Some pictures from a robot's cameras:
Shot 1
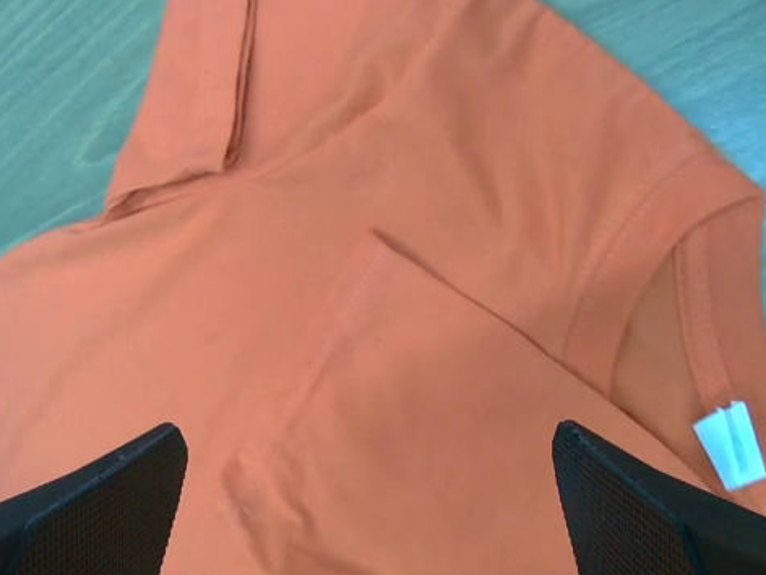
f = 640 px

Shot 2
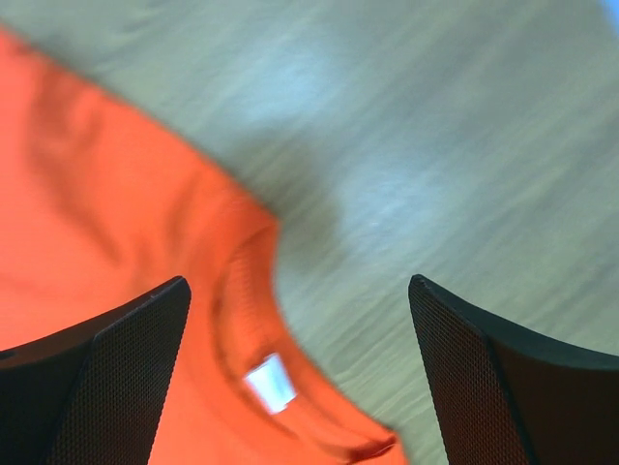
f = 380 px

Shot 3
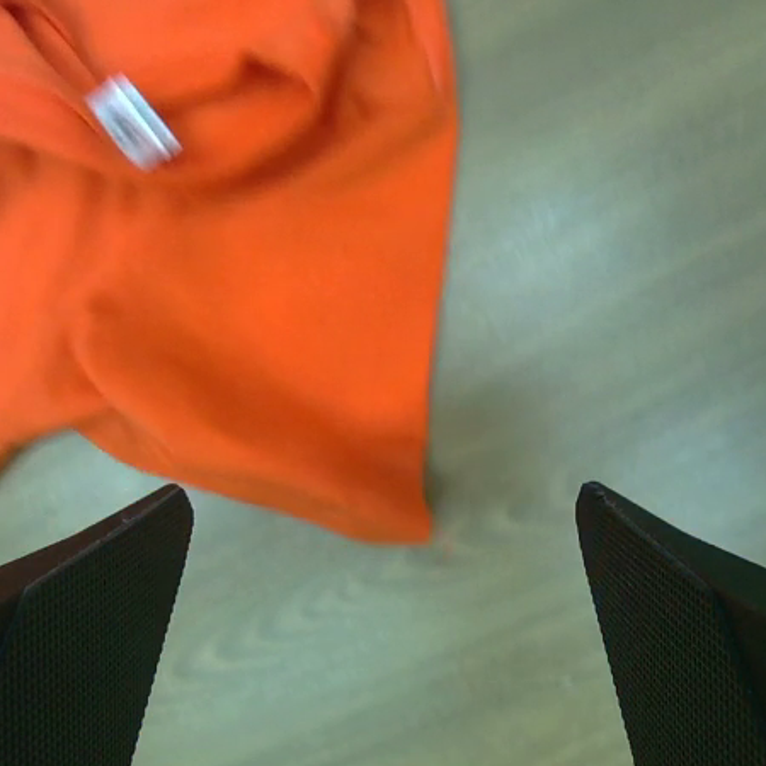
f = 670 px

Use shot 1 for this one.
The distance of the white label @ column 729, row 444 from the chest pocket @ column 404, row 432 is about 5.0 inches.
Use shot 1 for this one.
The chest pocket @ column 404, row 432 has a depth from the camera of 11.1 inches.
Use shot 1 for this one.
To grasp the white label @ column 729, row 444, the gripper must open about 0.7 inches.
